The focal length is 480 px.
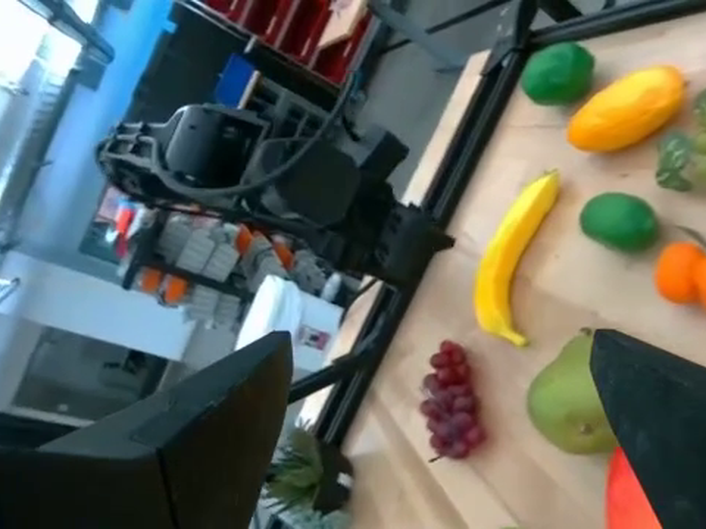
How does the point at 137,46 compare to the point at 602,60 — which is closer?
the point at 602,60

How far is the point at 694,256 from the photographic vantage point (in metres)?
0.31

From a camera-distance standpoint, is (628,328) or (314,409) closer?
(628,328)

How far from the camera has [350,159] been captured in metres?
0.36

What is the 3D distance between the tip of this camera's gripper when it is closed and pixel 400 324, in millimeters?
596

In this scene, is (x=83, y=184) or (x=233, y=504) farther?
(x=83, y=184)

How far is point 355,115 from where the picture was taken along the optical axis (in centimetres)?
435.1

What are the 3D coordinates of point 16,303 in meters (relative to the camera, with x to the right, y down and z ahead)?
(-3.332, 0.390, 5.001)

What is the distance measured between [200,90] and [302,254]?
201.8 centimetres

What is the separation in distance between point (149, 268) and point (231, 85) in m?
2.15

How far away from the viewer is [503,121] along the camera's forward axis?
2.140 feet

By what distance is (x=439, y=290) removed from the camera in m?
0.64

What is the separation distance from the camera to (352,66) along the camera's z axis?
4246mm

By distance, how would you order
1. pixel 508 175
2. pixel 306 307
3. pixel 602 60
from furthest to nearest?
1. pixel 306 307
2. pixel 508 175
3. pixel 602 60

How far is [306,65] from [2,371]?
14.098ft

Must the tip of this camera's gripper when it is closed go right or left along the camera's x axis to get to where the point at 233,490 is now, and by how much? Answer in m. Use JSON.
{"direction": "left", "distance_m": 0.040}

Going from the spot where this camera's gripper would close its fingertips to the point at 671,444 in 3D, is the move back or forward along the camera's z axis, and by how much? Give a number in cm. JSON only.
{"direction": "back", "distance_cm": 3.3}

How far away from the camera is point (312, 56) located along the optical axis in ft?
13.41

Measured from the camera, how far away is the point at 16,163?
4.35m

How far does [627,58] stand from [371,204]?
32.2 centimetres

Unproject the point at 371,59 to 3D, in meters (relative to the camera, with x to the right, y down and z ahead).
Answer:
(0.176, -1.882, 4.362)

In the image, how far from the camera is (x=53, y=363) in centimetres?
522.0

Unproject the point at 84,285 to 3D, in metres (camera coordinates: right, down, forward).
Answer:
(-2.763, 0.222, 5.148)

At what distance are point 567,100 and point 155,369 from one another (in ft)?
18.90

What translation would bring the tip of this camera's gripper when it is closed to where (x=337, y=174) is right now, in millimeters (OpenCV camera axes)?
(-31, -87, 250)

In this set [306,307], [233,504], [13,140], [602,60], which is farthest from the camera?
[13,140]

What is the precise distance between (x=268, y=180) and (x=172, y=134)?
142 millimetres
